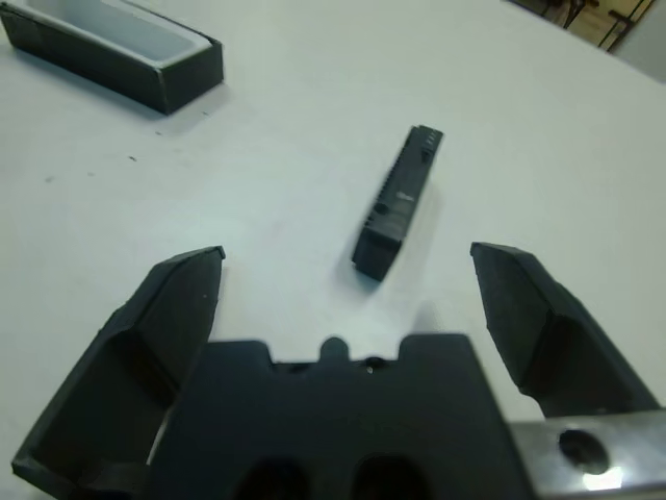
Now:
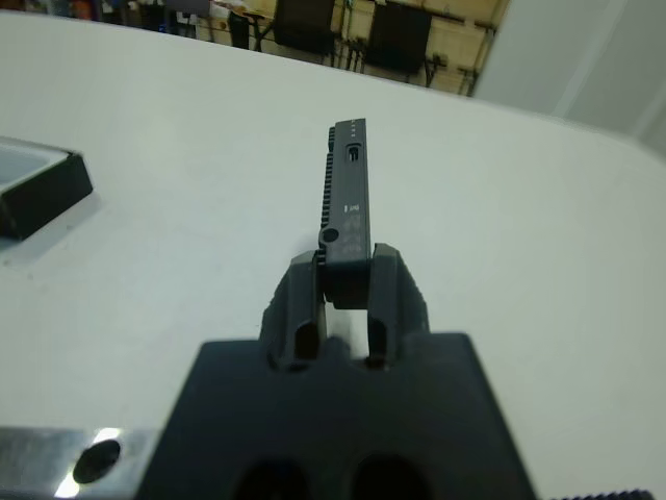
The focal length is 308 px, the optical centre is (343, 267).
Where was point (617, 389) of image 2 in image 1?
out of view
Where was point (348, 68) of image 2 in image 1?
out of view
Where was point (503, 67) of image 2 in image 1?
out of view
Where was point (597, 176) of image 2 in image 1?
out of view
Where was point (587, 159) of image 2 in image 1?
out of view
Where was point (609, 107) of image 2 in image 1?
out of view
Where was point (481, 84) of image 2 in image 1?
[632, 36]
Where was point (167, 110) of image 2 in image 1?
[290, 7]
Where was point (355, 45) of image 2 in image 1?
out of view
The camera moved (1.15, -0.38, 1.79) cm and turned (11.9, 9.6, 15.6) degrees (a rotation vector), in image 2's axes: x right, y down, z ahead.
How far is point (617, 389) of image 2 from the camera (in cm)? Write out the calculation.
Same point in image 1: out of view, so can't triangulate
Depth ≈ 13.5 cm
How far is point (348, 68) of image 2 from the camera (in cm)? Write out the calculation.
Same point in image 1: out of view, so can't triangulate
Depth ≈ 235.9 cm
